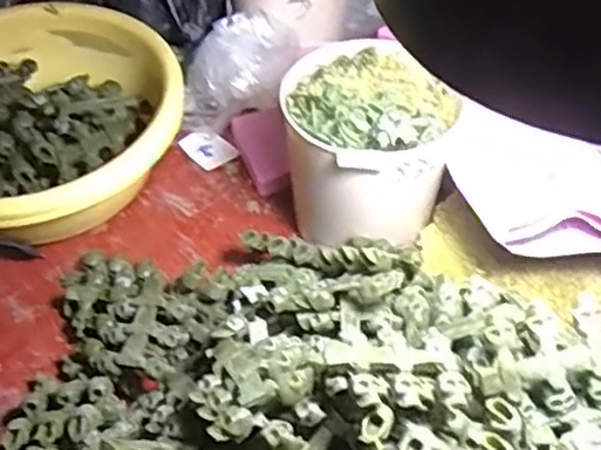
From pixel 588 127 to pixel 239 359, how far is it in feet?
0.766

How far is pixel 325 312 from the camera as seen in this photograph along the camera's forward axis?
1.337 feet

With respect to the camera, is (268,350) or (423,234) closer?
(268,350)

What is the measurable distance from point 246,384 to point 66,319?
0.186 m

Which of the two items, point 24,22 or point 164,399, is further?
point 24,22

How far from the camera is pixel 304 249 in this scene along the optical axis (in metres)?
0.474

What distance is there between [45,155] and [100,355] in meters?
0.154

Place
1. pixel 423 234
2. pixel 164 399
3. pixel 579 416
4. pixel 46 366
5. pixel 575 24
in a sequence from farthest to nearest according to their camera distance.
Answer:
1. pixel 423 234
2. pixel 46 366
3. pixel 164 399
4. pixel 579 416
5. pixel 575 24

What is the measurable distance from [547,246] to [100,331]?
0.276 metres

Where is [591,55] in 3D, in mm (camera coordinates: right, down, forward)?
(69, -41, 179)

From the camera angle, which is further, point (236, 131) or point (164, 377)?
point (236, 131)

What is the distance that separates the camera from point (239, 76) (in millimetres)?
549

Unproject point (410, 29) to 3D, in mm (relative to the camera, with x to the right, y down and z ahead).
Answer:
(31, -56, 210)

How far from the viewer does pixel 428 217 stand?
51.3 cm

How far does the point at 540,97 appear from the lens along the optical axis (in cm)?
18.5

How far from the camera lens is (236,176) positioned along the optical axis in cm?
57.3

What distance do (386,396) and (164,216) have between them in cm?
27.5

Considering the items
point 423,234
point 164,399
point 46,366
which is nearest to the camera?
point 164,399

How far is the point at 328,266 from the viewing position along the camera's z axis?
45.7 cm

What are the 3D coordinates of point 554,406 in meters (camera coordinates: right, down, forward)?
(0.118, 0.085, 0.350)

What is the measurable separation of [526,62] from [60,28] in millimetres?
482

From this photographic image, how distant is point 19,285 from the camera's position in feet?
1.655

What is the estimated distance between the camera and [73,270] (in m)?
0.515
